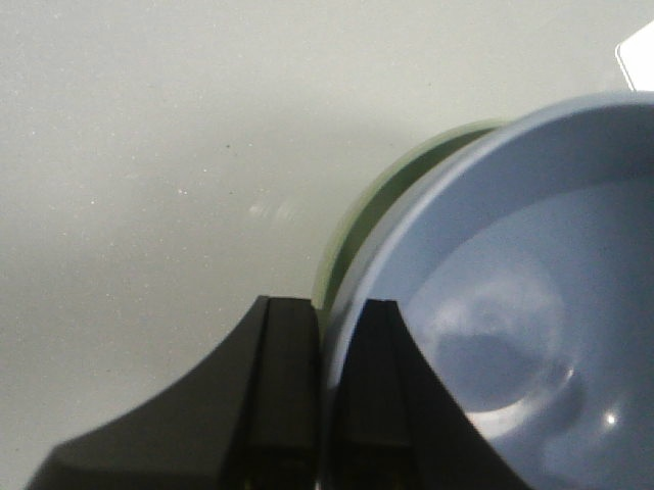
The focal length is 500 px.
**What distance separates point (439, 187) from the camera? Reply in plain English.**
Point (439, 187) lies at roughly 4.8 inches from the camera.

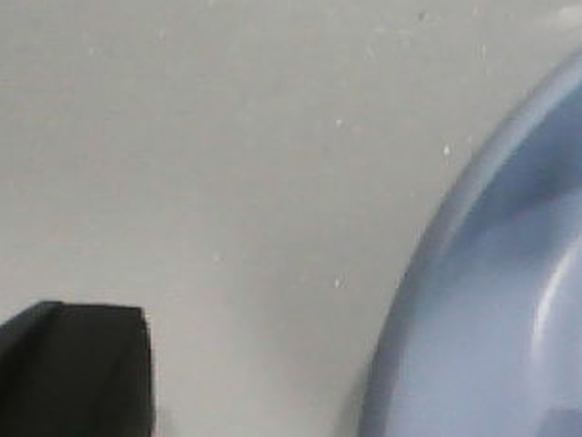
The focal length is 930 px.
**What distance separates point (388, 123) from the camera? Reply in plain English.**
Point (388, 123) lies at roughly 6.6 inches from the camera.

